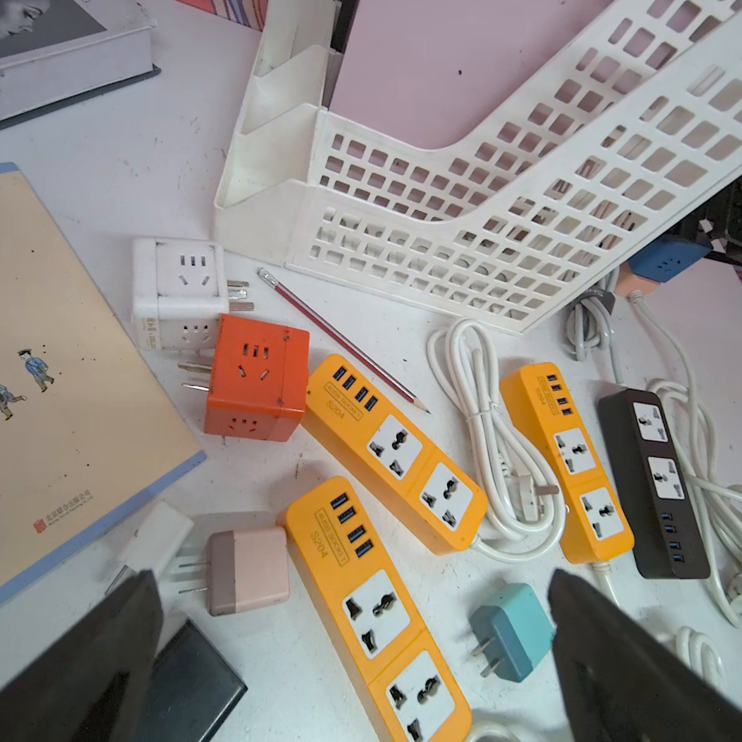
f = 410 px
Should the jaws be shifted right to match up with the pink USB plug?
=> No.
How deep is the socket @ (353, 421) relative to the fingertips, in the gripper's pointing direction, in m? Just the number.
=> 0.187
What's the sideways correction so the jaws line up with the socket @ (353, 421), in m?
=> right by 0.003
How far ahead of the fingertips, along the gripper's axis, is the pink USB plug, in m? Just the number.
=> 0.109
